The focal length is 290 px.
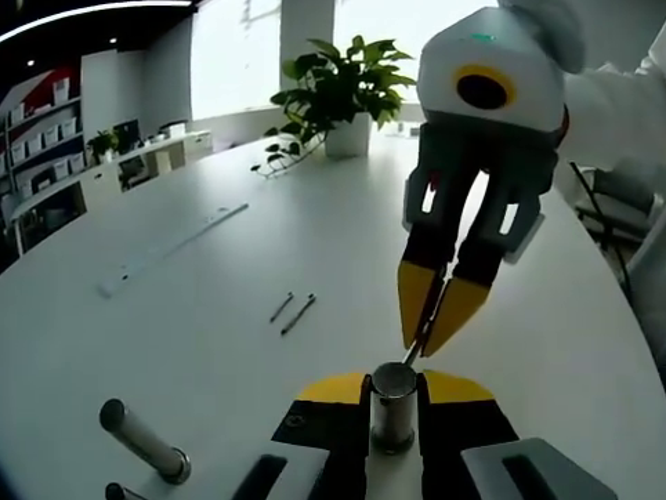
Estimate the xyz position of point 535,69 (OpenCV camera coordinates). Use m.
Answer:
(0.077, -0.074, 0.080)

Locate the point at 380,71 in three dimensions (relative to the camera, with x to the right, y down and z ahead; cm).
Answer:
(10.9, -48.6, 68.2)

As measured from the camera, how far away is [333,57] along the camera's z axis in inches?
26.76

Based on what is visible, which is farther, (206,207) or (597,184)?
(597,184)

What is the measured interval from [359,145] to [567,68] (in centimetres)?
73.2

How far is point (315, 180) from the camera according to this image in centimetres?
61.2

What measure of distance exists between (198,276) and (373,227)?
0.234 metres

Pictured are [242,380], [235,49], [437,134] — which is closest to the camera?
[437,134]

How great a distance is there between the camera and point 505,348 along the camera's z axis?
0.614 ft

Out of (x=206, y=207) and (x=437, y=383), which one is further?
(x=206, y=207)

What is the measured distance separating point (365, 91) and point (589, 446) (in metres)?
0.813

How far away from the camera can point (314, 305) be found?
0.850ft

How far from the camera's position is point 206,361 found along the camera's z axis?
207 mm

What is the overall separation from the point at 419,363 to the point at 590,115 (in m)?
0.222

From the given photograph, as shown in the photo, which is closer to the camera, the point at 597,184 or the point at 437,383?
the point at 437,383

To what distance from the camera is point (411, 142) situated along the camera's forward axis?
39.26 inches

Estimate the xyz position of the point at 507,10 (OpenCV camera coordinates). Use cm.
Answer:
(7.3, -11.3, 8.2)

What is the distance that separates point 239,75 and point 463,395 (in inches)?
145.36

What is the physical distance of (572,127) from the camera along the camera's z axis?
5.48 inches

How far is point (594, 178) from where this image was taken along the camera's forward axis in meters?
1.276

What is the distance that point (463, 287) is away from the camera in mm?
133

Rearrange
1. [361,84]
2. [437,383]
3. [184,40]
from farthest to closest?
[184,40]
[361,84]
[437,383]

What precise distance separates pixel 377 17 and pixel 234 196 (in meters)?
2.341
